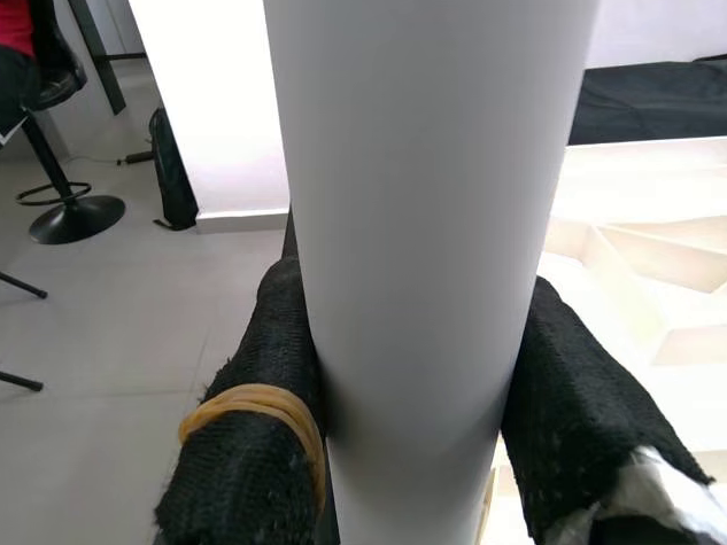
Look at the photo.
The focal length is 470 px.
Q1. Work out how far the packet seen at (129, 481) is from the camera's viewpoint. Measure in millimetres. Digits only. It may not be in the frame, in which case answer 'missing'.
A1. missing

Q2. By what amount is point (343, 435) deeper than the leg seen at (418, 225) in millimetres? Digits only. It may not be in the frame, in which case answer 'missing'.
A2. 22

